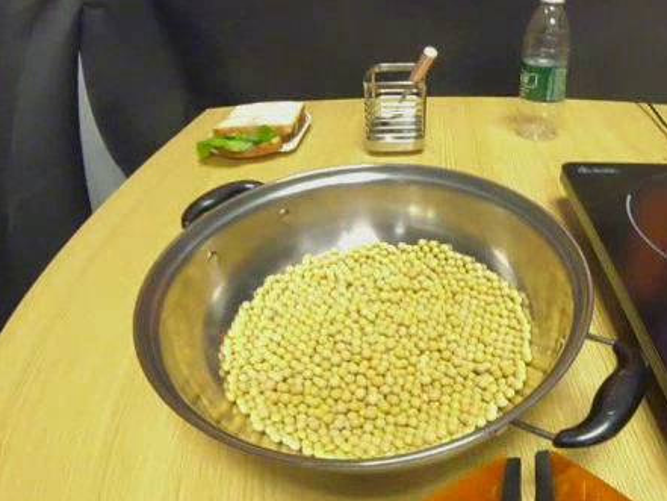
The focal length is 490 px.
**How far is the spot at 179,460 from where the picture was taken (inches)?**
Roughly 10.9 in.

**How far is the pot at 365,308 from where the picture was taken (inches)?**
Roughly 13.4 in.

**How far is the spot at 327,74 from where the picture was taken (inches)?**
Roughly 34.9 in.

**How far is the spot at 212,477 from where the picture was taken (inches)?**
Roughly 10.4 in.

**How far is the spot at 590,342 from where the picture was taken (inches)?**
Roughly 11.6 in.

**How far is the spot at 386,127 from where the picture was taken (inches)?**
Roughly 23.1 in.

